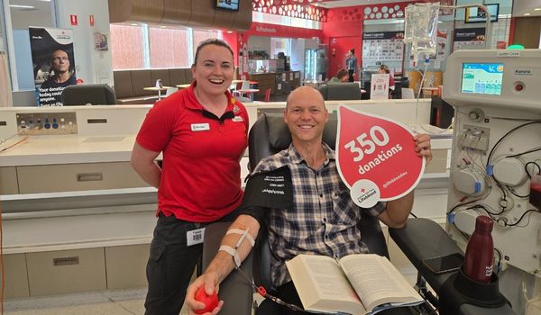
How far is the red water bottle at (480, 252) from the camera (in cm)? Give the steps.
Endpoints: (487, 215), (476, 281)
True size ≈ 19.9 cm
Apparent size = √((487 − 476)² + (281 − 215)²) = 67 px
Focal length ≈ 430 px
Depth = focal length × true size / apparent size = 430 × 19.9 / 67 = 127.7 cm
